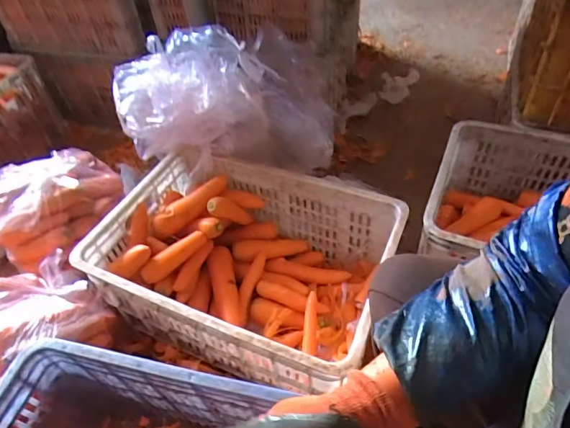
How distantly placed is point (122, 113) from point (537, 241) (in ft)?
2.665

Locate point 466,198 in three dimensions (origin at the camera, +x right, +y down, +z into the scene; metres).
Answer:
(0.470, -0.040, 1.074)

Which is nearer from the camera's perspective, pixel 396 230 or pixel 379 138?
pixel 396 230

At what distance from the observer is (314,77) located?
48.76 inches

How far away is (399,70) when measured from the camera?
1.753m

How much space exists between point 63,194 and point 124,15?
0.749 meters

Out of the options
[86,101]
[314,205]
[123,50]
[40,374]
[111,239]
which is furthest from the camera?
[86,101]

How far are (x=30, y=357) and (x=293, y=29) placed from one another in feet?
3.511

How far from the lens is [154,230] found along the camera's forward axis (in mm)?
907

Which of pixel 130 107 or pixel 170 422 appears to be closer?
pixel 170 422

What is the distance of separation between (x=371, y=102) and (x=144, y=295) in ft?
3.923

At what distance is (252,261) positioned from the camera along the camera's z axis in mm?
949

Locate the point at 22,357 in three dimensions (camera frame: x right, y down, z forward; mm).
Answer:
(-385, 210, 610)

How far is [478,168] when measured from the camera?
3.323 feet

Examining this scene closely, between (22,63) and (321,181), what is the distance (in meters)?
1.174

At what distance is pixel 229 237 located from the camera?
0.965 m

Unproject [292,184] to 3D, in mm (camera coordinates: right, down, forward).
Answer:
(16, -65, 903)

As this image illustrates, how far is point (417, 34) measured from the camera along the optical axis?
2.180m

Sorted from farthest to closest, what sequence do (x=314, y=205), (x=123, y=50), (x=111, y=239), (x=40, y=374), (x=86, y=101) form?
1. (x=86, y=101)
2. (x=123, y=50)
3. (x=314, y=205)
4. (x=111, y=239)
5. (x=40, y=374)

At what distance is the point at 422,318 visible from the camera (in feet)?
1.123

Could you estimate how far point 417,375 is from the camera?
313mm

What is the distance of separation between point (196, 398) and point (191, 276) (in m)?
0.285

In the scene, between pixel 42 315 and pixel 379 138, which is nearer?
pixel 42 315
